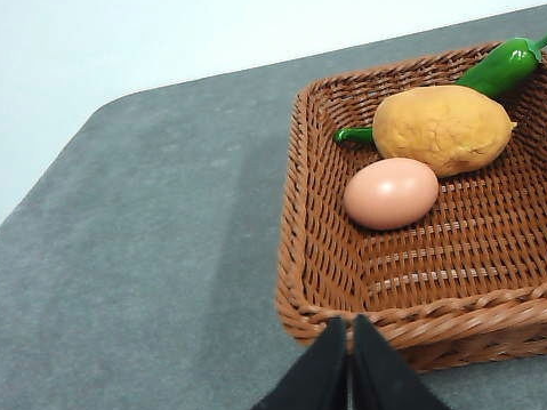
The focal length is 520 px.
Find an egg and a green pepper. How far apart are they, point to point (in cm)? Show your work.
Egg: pixel (391, 193), depth ≈ 30.8 cm
Green pepper: pixel (515, 57), depth ≈ 37.3 cm
Gap across the image ≈ 13.7 cm
Depth gap = 37.3 − 30.8 = 6.5 cm
Total distance = √(gap across the image² + depth gap²) = √(13.7² + 6.5²) = 15.2 cm
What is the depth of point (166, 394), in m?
0.27
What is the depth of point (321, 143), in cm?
37.1
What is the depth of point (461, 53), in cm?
42.3
